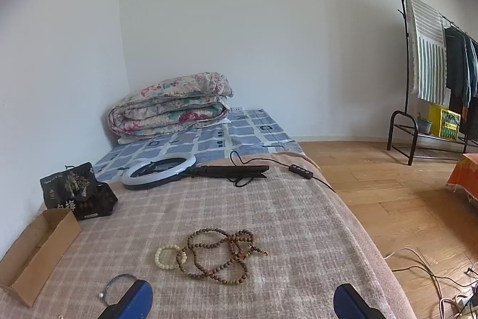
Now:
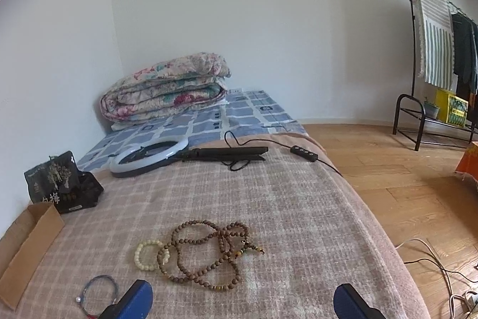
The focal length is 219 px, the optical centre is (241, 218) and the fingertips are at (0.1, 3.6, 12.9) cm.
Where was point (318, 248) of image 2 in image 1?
[312, 251]
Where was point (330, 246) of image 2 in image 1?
[322, 249]
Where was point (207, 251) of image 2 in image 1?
[219, 253]
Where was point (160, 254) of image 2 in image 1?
[179, 256]
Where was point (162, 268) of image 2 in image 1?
[181, 267]
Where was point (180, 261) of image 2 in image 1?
[196, 261]
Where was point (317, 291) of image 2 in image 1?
[311, 284]
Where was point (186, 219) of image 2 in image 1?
[199, 227]
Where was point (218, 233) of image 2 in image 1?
[228, 238]
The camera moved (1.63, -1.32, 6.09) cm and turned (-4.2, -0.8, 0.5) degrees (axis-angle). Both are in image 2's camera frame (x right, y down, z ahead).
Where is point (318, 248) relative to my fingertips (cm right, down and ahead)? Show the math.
In image 1: (312, 251)
Lens distortion: small
With the camera's turn undone = (312, 251) rotated by (4.2, 0.8, -0.5) degrees = (315, 234)
Disparity in y = 234 - 248 = -14 px
Pixels from centre = 234 - 218 = 16 px
Depth = (focal length * move down - pixels from centre * move ahead) / disparity = (219 * (-1.32) - 16 * 6.09) / (-14) = (-289.08 - 97.44) / (-14) = -386.52 / (-14) = 27.6 cm
Right of the camera ~ 10.2 cm
Down from the camera ~ 4.0 cm
From the fingertips = (right, down, depth) - fingertips = (10.2, 4.0, 27.6) - (0.1, 3.6, 12.9) = (10.1, 0.4, 14.7) cm
If I closed now, would that point be between the fingertips? no
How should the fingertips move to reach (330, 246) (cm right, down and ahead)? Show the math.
In image 1: (322, 249)
Lens distortion: small
With the camera's turn undone = (322, 249) rotated by (4.2, 0.8, -0.5) degrees = (325, 232)
Disparity in y = 232 - 246 = -14 px
Pixels from centre = 232 - 218 = 14 px
Depth = (focal length * move down - pixels from centre * move ahead) / disparity = (219 * (-1.32) - 14 * 6.09) / (-14) = (-289.08 - 85.26) / (-14) = -374.34 / (-14) = 26.7 cm
Right of the camera ~ 11.7 cm
Down from the camera ~ 3.7 cm
From the fingertips = (right, down, depth) - fingertips = (11.7, 3.7, 26.7) - (0.1, 3.6, 12.9) = (11.6, 0.1, 13.8) cm
If I closed now, would that point be between the fingertips? no
